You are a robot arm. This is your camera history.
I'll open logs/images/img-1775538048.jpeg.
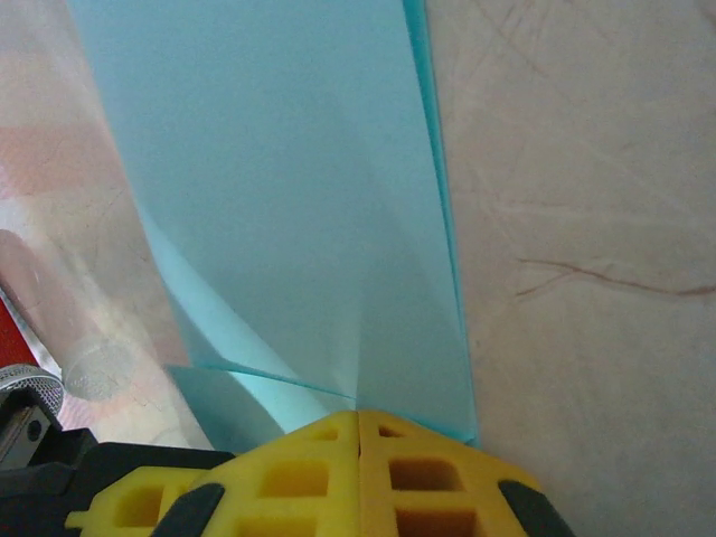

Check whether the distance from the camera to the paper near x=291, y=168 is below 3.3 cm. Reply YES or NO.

NO

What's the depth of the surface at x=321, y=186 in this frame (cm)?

roughly 7.9 cm

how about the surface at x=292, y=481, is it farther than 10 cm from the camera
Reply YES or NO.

NO

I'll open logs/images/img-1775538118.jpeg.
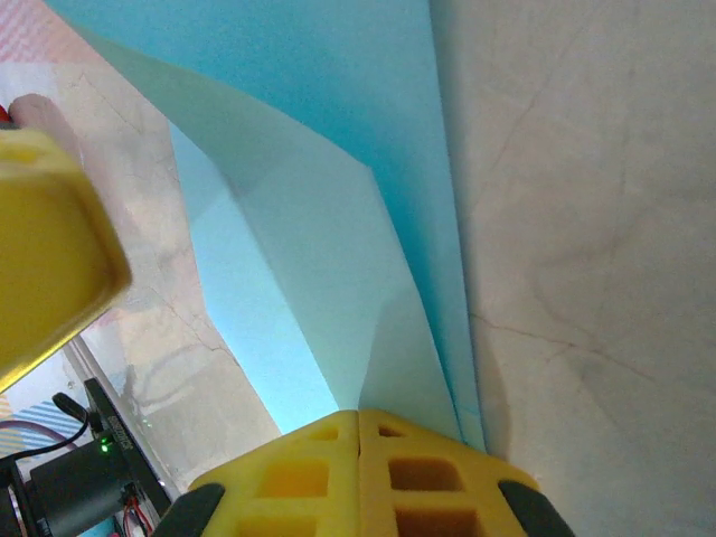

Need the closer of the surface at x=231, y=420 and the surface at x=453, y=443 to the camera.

the surface at x=453, y=443

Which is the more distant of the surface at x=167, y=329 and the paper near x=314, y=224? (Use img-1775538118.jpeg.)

the surface at x=167, y=329

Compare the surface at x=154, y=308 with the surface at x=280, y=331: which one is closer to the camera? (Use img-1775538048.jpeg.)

the surface at x=280, y=331

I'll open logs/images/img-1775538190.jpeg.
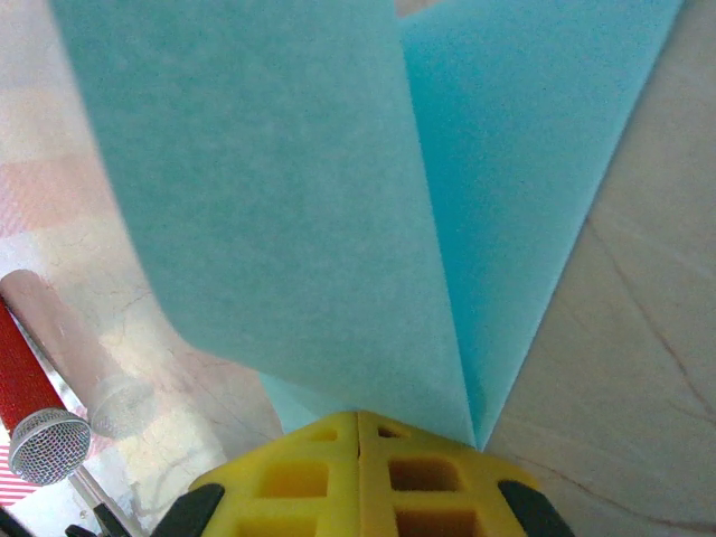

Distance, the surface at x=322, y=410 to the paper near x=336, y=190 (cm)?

roughly 5.2 cm

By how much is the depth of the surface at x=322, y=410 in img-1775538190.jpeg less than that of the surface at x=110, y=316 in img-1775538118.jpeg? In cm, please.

18.1 cm

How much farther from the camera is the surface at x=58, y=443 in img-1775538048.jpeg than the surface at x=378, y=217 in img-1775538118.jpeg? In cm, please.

6.9 cm

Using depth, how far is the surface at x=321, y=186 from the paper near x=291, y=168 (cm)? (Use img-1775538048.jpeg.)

roughly 0.8 cm

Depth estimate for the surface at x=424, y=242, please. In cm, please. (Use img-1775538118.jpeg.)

roughly 6.7 cm

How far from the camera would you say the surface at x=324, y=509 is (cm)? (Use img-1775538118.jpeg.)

roughly 5.8 cm

